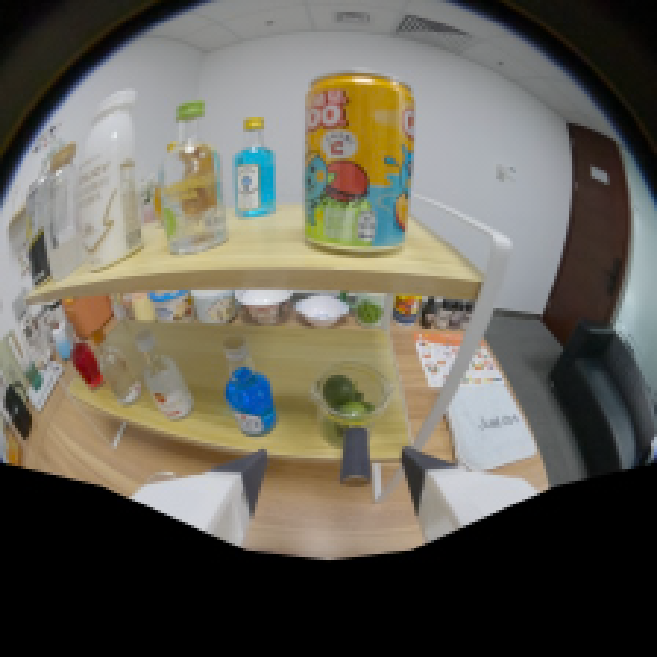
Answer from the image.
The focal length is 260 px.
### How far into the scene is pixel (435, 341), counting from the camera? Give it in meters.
Around 0.602 m.

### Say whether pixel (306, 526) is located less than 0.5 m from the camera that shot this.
Yes.

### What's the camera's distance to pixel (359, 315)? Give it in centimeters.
Estimated at 63.3 cm.

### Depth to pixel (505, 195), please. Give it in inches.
I'd estimate 60.1 in.

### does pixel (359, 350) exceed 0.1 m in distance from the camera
Yes.

